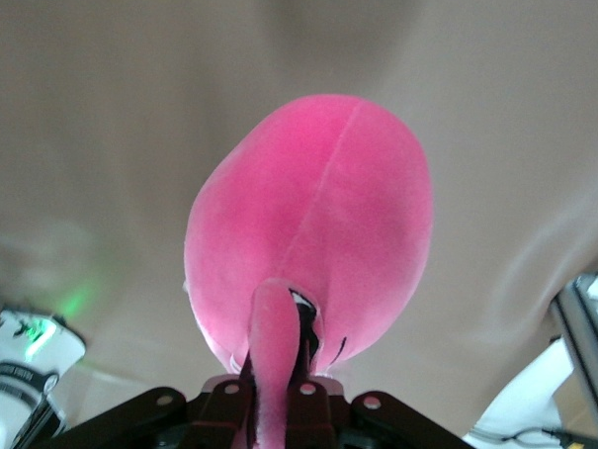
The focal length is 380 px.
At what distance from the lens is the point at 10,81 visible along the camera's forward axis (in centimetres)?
53.2

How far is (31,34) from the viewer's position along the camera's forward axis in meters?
0.482

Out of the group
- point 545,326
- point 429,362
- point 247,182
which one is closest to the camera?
point 247,182

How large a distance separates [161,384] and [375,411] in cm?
108.4

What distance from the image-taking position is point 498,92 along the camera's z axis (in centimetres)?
40.7

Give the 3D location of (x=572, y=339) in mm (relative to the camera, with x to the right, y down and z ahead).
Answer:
(379, 160, 518)

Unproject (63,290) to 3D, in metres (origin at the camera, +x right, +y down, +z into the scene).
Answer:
(-0.520, 0.146, 0.843)

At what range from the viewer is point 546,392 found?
0.719 metres

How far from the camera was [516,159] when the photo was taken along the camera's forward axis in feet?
1.467

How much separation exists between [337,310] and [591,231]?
49.3 cm

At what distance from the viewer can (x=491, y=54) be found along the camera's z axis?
1.267ft

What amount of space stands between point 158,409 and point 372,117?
0.145m

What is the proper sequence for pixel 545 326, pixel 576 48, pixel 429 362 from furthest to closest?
pixel 429 362, pixel 545 326, pixel 576 48

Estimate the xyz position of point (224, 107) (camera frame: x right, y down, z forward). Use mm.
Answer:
(-93, -148, 487)

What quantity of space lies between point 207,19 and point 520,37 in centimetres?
32.5

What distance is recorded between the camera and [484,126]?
0.431 m

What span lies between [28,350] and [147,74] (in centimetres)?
76.5

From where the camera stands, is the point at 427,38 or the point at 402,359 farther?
the point at 402,359

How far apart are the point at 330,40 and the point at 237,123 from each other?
0.512 feet

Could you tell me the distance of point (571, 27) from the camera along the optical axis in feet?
1.176

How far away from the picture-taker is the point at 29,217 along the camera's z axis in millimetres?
709

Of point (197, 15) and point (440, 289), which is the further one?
point (440, 289)

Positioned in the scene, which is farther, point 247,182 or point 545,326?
point 545,326
